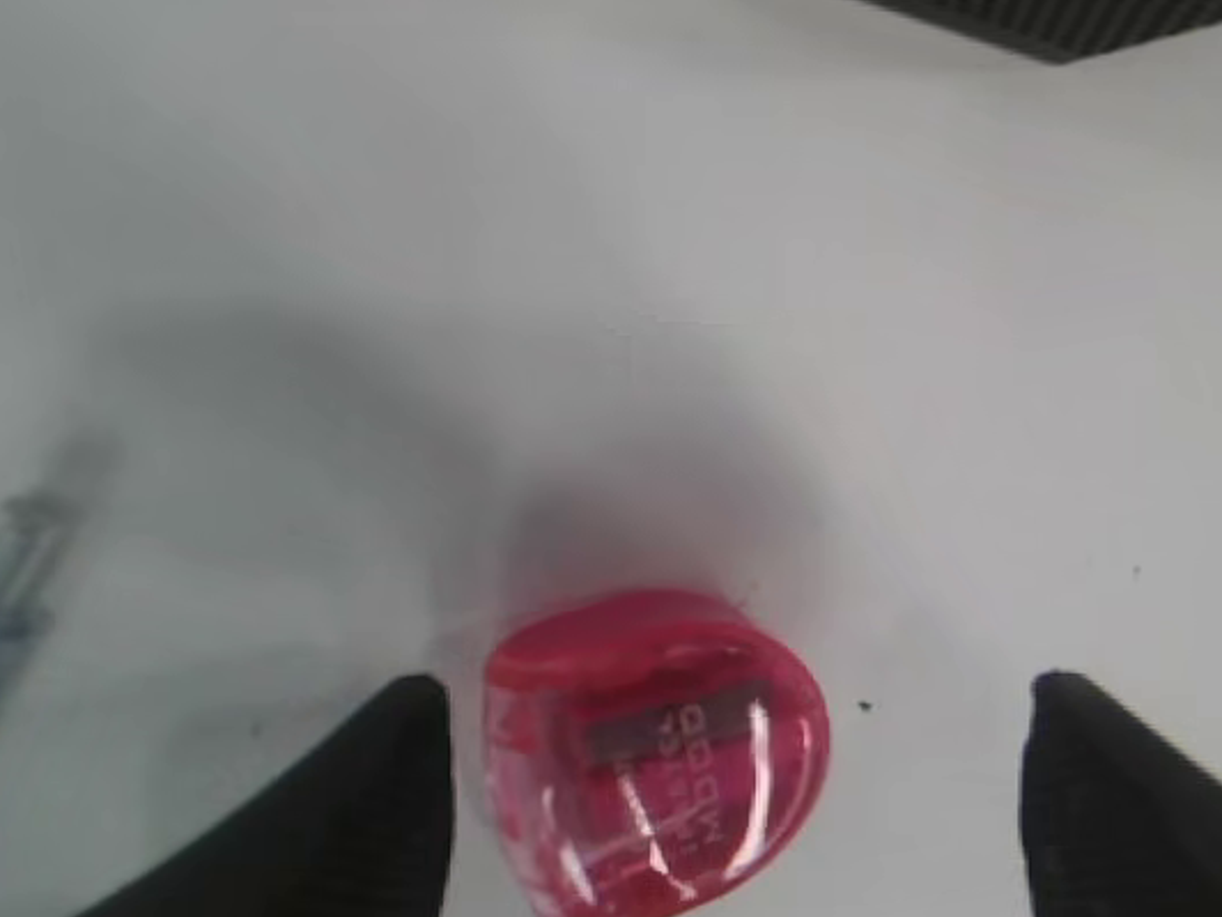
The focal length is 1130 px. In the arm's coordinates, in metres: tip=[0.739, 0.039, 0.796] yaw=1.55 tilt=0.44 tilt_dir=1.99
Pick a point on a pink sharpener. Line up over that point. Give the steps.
Pink sharpener: pixel (655, 759)
Going straight down, the gripper lands at: (696, 710)
Offset right in the image ≈ -0.005 m
Offset up in the image ≈ -0.006 m
Image right, in the arm's axes = (cos(yaw), sin(yaw)) = (cos(1.55), sin(1.55)) = (0.021, 1.000)
Image up, in the arm's axes = (-sin(yaw), cos(yaw)) = (-1.000, 0.021)
Move = offset right · image right + offset up · image up = -0.005 · (0.021, 1.000) + (-0.006) · (-1.000, 0.021) = (0.006, -0.005) m
Target = tip + move = (0.739, 0.039) + (0.006, -0.005) = (0.745, 0.034) m
Distance to move = √(0.006² + (-0.005)²) = 0.008 m
Lined up to begin with (within 0.02 m)? 0.008 < 0.02, so yes
